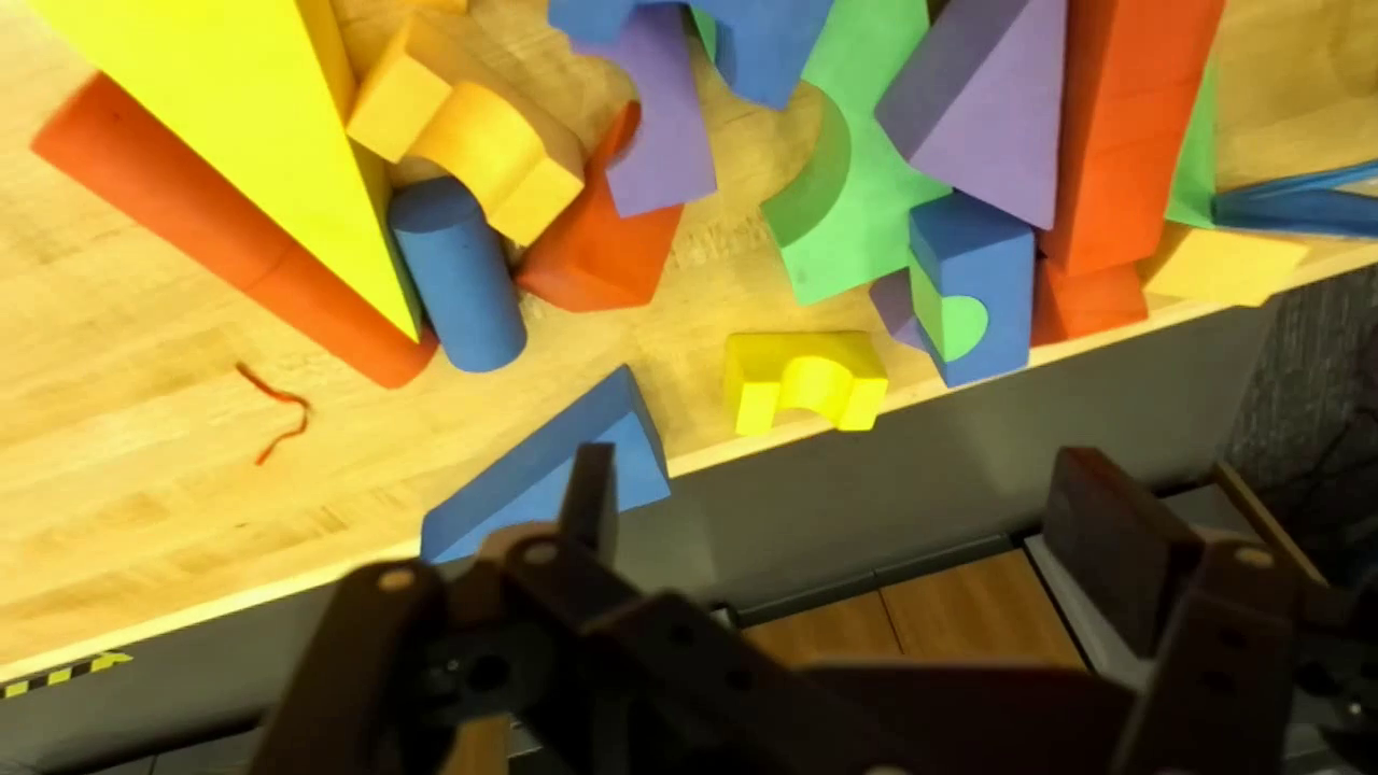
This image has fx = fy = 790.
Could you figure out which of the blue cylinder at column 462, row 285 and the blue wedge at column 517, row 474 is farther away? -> blue wedge
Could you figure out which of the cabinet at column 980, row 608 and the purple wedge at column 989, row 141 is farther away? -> cabinet
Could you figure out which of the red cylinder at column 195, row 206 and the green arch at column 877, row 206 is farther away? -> green arch
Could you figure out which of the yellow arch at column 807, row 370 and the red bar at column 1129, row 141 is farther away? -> yellow arch
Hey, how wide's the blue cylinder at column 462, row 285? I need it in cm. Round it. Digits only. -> 4
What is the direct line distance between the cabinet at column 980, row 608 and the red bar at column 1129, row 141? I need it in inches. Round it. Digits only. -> 86
